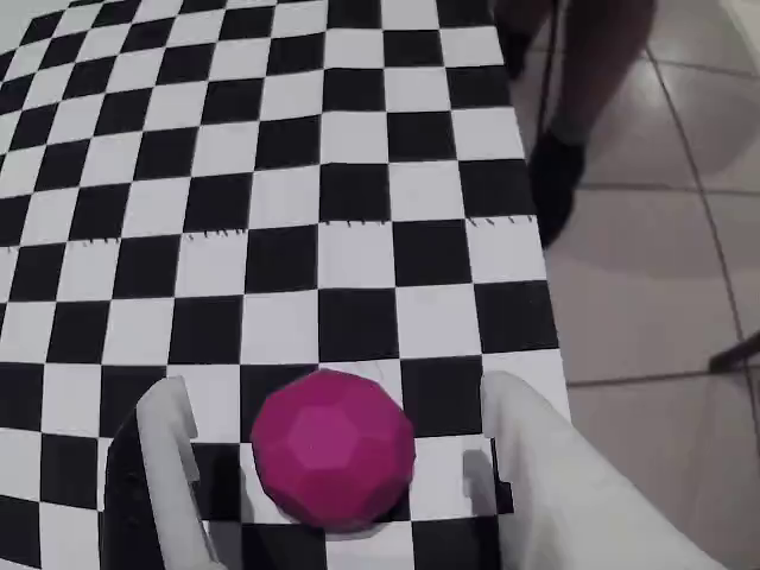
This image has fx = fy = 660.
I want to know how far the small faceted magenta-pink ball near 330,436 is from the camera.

5 inches.

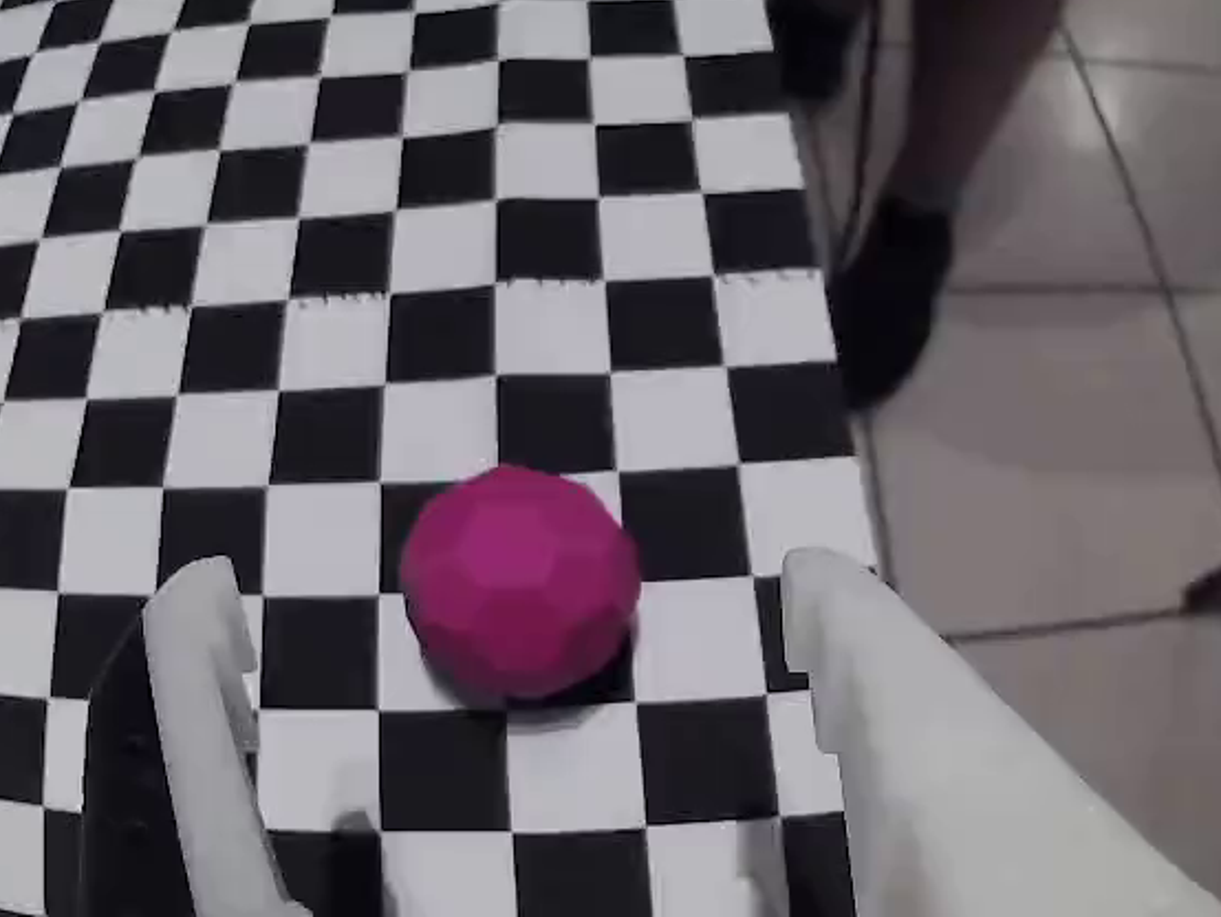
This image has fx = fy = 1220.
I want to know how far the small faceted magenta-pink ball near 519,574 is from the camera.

6 inches.

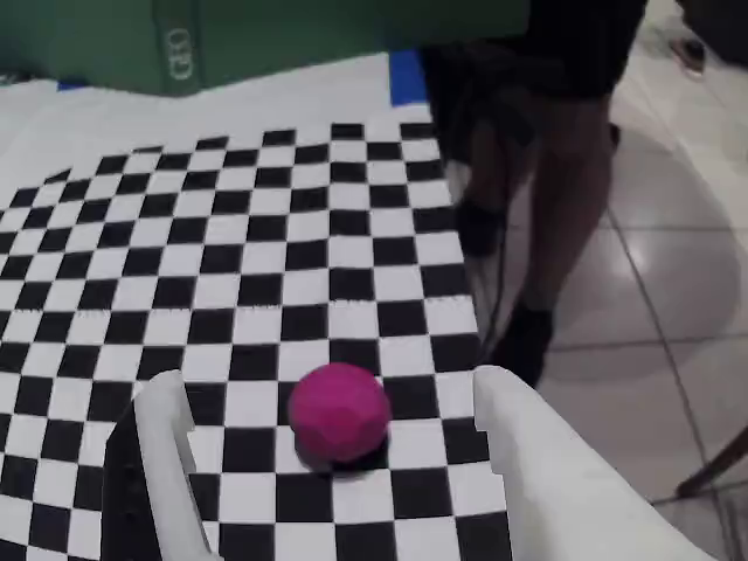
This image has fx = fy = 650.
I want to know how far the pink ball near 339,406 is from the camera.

8 inches.

